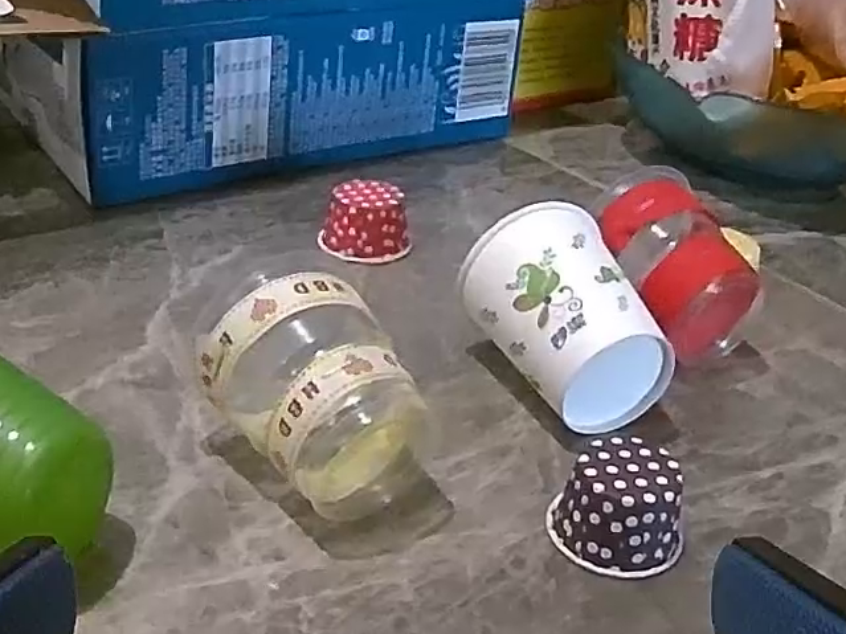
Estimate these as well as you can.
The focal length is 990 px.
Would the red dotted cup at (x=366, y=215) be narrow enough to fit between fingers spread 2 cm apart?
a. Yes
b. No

b

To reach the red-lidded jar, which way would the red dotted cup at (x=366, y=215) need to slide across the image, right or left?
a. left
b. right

b

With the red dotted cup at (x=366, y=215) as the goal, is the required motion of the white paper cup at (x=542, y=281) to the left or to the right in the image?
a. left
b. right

a

